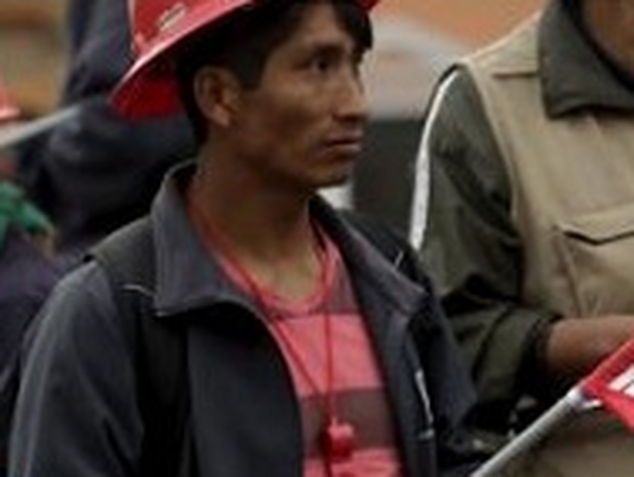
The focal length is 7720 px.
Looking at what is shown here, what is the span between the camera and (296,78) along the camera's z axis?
438 inches

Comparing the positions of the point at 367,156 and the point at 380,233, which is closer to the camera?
the point at 380,233

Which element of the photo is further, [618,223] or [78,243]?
[78,243]

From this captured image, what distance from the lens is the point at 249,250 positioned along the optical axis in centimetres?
1119

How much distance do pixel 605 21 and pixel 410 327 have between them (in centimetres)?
152

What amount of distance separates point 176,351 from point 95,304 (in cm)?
14

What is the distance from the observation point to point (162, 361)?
10940 mm

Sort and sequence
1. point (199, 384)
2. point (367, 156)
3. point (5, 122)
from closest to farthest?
point (199, 384), point (5, 122), point (367, 156)

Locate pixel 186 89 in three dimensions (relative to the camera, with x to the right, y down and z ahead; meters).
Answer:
(-0.19, -0.22, 11.29)

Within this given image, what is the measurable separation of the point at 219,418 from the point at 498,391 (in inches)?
56.5

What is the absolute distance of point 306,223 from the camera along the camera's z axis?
37.1 feet

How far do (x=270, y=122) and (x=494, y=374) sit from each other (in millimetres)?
1238

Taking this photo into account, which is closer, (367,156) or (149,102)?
(149,102)

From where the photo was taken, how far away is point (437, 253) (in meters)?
12.4

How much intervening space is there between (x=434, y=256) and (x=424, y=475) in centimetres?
127

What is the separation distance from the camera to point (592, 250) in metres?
12.4

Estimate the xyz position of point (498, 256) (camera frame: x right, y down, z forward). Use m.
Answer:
(0.29, 0.03, 12.39)

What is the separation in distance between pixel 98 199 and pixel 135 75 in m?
4.79

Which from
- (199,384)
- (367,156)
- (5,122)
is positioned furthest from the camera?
(367,156)

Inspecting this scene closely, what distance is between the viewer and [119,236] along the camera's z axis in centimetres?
1116

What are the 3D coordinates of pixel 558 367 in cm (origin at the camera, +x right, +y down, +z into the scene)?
(38, 20, 1219)

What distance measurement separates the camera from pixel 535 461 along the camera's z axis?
12368mm

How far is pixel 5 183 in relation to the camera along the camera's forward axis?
15955mm
